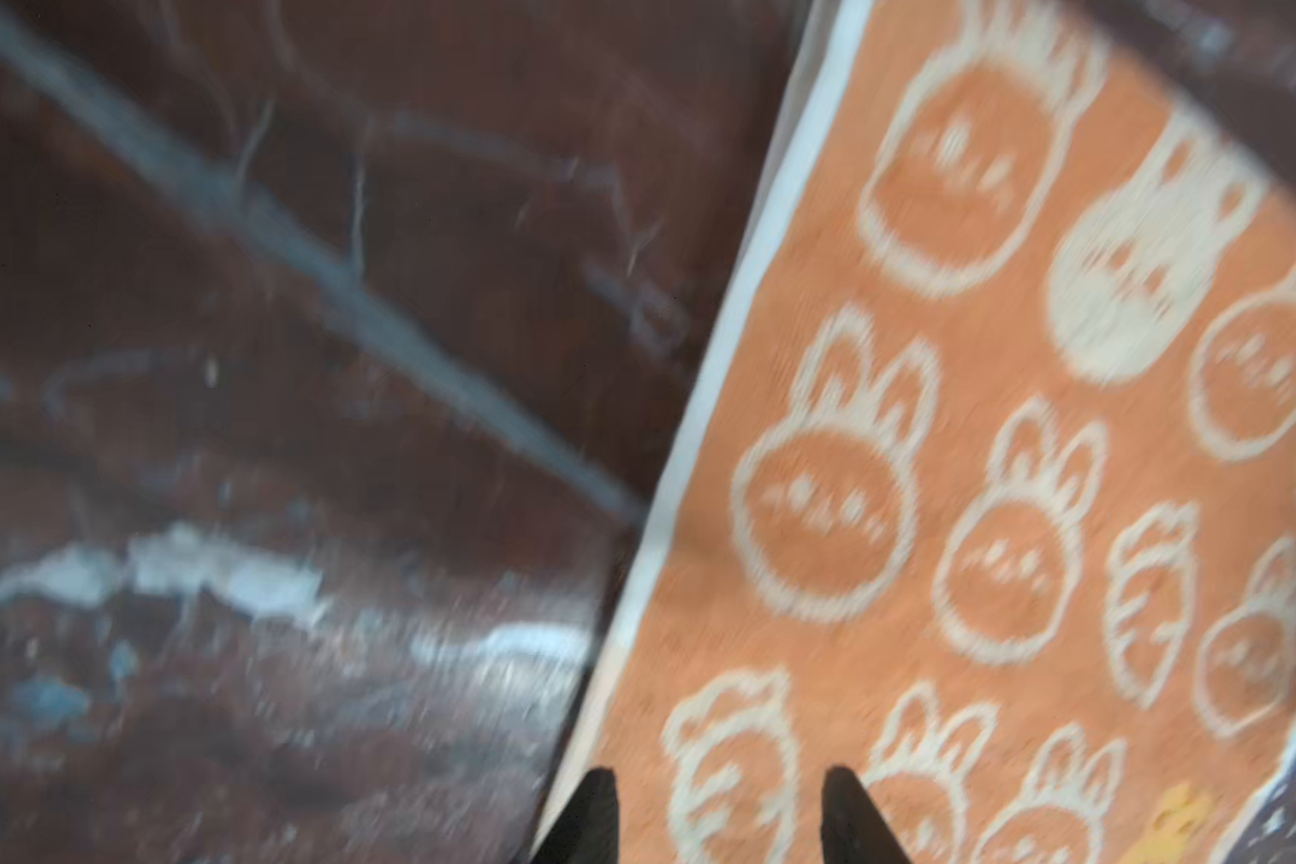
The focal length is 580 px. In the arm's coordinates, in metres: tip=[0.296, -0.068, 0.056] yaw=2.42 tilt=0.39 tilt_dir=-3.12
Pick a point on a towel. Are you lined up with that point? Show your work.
Towel: pixel (1059, 496)
Going straight down, the gripper lands at: (658, 659)
Error right in the picture: about 0.113 m
Error up in the picture: about 0.031 m
Picture right, in the arm's axes = (cos(yaw), sin(yaw)) = (cos(2.42), sin(2.42)) = (-0.751, 0.661)
Picture up, in the arm's axes = (-sin(yaw), cos(yaw)) = (-0.661, -0.751)
Move = error right * picture right + error up * picture up = 0.113 * (-0.751, 0.661) + 0.031 * (-0.661, -0.751) = (-0.105, 0.051) m
New position = tip + move = (0.296, -0.068) + (-0.105, 0.051) = (0.191, -0.017) m
Distance to move = sqrt((-0.105)^2 + 0.051^2) = 0.117 m
Lined up (within 0.02 m)? 0.117 >= 0.02, so no
